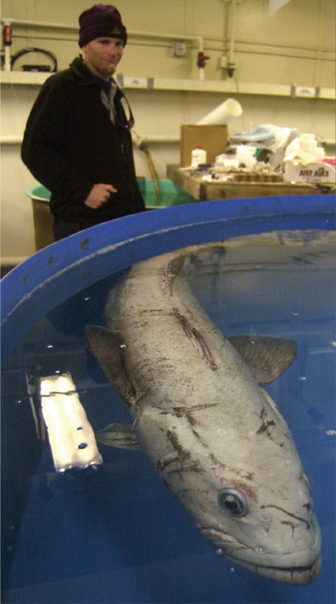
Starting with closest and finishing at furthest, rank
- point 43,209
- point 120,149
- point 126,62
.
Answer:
point 120,149
point 43,209
point 126,62

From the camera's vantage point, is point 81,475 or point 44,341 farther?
point 44,341

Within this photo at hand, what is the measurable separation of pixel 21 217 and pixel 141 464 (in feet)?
11.5

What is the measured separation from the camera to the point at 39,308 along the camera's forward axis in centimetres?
126

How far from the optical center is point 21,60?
11.7 feet

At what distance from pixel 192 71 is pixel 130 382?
3.80m

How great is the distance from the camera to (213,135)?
3150 millimetres

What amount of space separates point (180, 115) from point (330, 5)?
1992 mm

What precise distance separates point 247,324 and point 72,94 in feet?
3.61

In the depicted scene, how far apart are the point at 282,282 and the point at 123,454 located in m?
0.92

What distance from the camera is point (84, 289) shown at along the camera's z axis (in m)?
1.43

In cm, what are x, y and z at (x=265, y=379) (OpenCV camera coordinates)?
(21, 17, 98)

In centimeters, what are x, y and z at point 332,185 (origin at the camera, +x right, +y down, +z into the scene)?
(90, -64, 253)

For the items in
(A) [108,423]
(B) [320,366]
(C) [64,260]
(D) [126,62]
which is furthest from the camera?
(D) [126,62]

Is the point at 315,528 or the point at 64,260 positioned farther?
the point at 64,260

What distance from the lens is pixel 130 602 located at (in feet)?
1.91

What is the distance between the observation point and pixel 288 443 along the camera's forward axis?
0.78m

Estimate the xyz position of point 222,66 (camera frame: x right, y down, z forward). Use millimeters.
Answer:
(488, -2094, 4117)

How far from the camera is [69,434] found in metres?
0.85

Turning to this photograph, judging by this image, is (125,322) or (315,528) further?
(125,322)

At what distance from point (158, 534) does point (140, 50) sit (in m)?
4.14

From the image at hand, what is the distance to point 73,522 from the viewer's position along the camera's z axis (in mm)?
683

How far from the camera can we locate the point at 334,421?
0.87 m
